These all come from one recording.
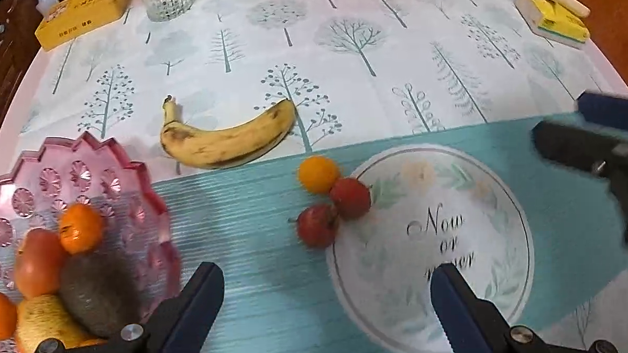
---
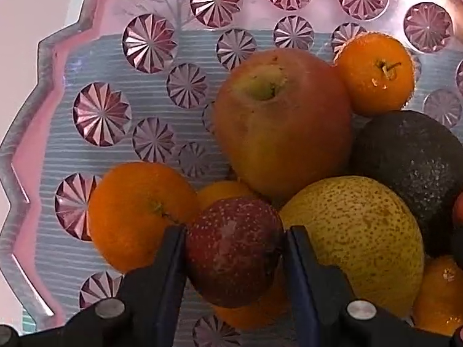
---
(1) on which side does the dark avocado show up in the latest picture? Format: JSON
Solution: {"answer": "right"}
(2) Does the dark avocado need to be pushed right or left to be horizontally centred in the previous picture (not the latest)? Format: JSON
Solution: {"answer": "right"}
